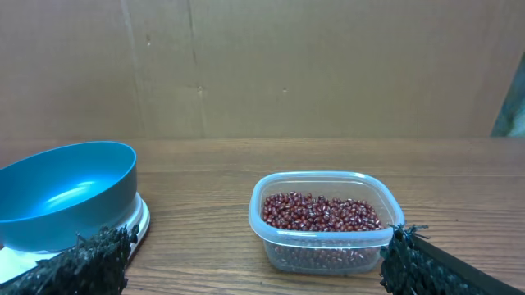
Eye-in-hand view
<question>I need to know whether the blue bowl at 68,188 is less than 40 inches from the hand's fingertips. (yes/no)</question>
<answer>yes</answer>
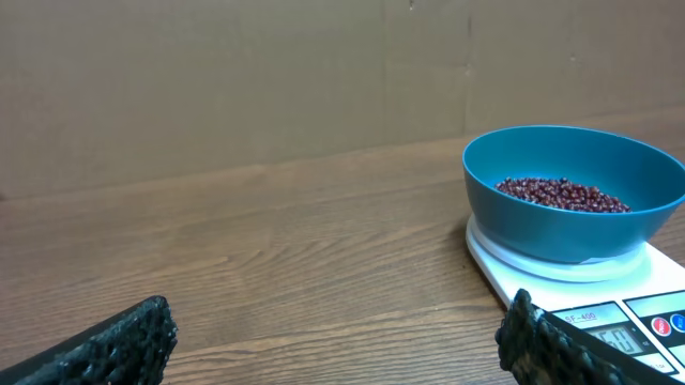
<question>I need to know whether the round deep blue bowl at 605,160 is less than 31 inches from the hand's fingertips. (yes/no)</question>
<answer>yes</answer>
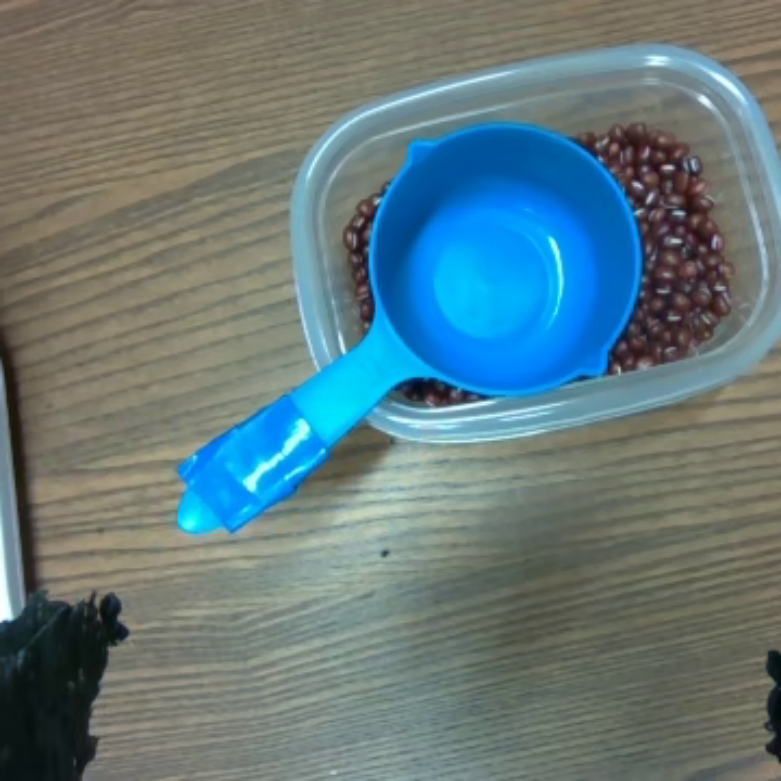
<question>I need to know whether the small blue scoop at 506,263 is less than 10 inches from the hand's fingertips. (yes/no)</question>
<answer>yes</answer>
